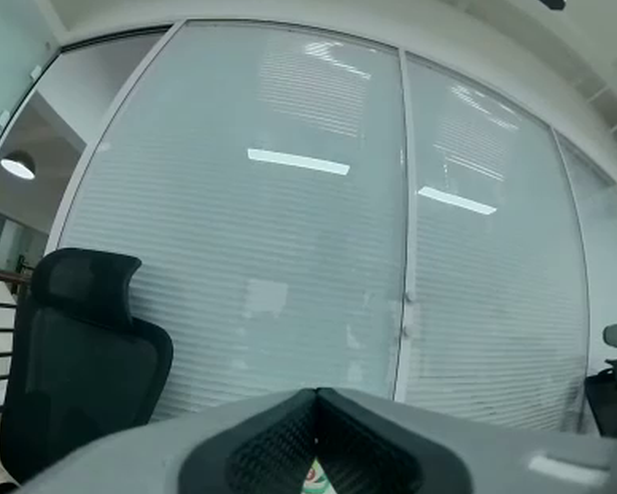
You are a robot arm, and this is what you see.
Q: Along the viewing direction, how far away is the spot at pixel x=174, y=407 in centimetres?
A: 49.6 cm
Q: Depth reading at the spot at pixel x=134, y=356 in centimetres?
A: 41.4 cm
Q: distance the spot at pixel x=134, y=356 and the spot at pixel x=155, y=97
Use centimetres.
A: 90.4 cm
